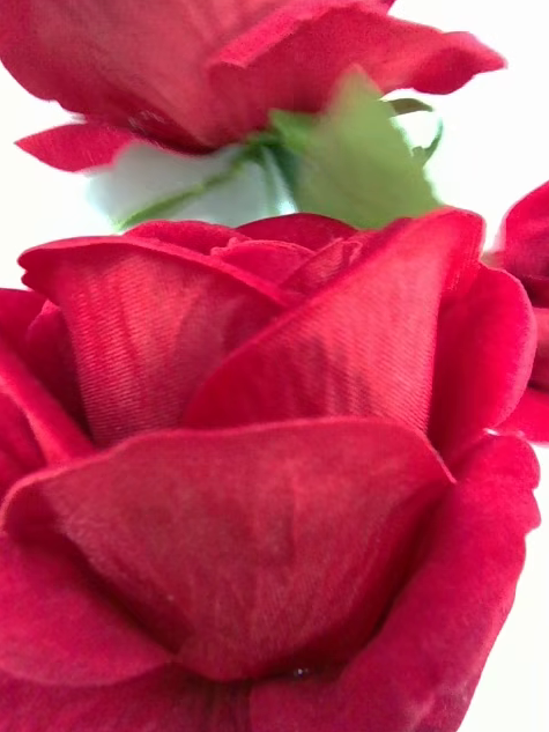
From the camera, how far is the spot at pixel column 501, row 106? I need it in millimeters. 161 mm.
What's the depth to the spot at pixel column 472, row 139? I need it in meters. 0.16 m.
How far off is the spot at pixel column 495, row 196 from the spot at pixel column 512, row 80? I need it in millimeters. 44 mm.
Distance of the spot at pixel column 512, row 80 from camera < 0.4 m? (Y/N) Y.
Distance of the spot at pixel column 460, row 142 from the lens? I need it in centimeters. 15 cm.
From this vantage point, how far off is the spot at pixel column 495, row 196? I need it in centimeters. 16 cm.
